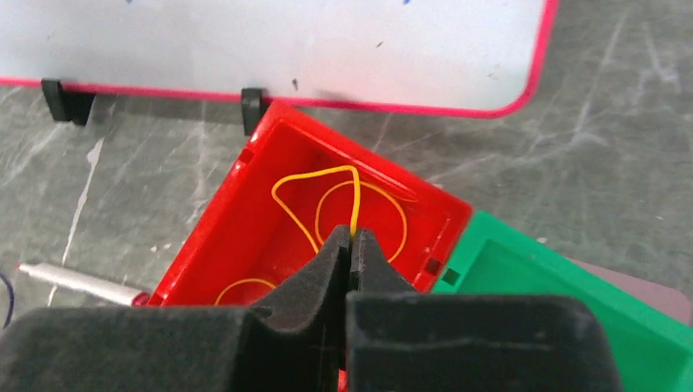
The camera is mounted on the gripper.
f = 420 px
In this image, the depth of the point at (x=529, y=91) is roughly 22 cm.
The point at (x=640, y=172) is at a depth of 26 cm.
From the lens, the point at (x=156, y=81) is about 29 cm away.
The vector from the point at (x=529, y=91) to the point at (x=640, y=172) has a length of 11 cm.
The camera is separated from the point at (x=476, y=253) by 19 cm.
